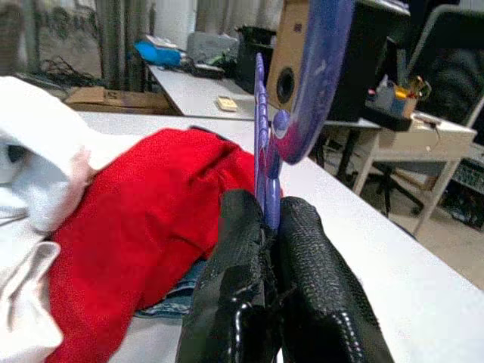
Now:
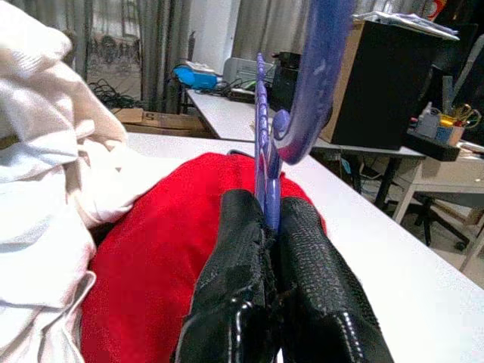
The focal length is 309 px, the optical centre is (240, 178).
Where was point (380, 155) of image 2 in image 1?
[341, 128]
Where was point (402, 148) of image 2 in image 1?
[361, 120]
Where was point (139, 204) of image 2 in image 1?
[99, 180]
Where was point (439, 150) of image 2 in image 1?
[394, 122]
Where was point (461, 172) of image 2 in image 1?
[414, 142]
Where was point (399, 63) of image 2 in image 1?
[356, 38]
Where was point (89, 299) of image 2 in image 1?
[54, 269]
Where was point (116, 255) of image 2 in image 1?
[78, 227]
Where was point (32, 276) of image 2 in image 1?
out of view
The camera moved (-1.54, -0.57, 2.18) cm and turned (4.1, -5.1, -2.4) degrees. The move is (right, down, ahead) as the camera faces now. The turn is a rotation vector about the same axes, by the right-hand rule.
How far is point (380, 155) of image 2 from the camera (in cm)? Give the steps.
In image 1: (341, 128)
Lens distortion: small
With the camera's turn undone = (341, 128) rotated by (-4.1, 5.1, 2.4) degrees = (373, 154)
Disparity in x = 373 − 380 = -7 px, too small to triangulate
Depth ≈ 94.8 cm
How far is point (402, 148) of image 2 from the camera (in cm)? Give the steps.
In image 1: (361, 120)
Lens distortion: small
With the camera's turn undone = (361, 120) rotated by (-4.1, 5.1, 2.4) degrees = (394, 147)
Disparity in x = 394 − 402 = -8 px, too small to triangulate
Depth ≈ 100.3 cm
